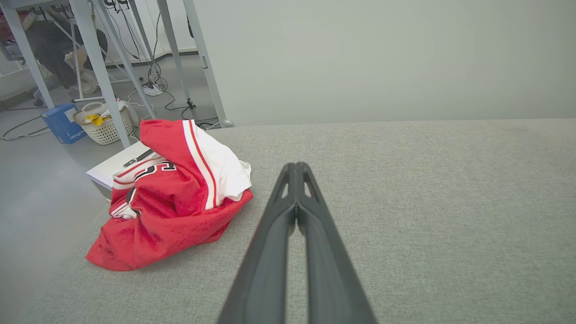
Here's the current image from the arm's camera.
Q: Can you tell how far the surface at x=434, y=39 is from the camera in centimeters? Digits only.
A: 48.8
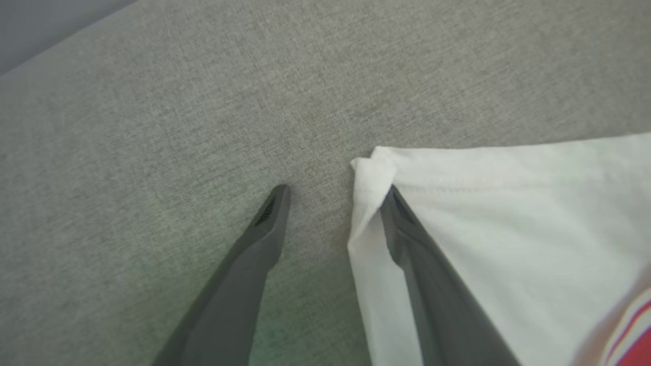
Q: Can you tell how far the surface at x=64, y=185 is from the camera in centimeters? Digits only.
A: 9.0
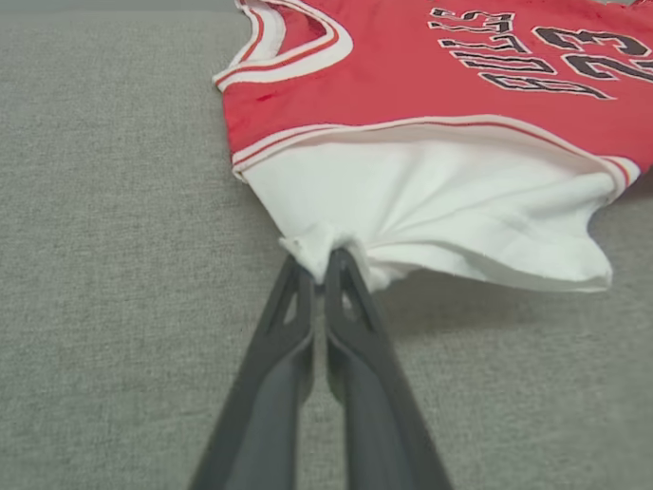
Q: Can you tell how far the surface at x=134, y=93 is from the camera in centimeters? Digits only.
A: 22.6
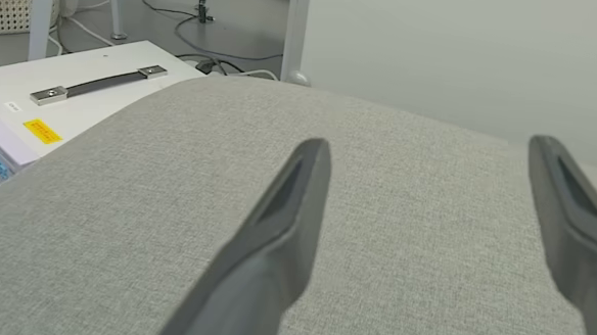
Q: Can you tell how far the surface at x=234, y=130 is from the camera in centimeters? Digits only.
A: 40.0
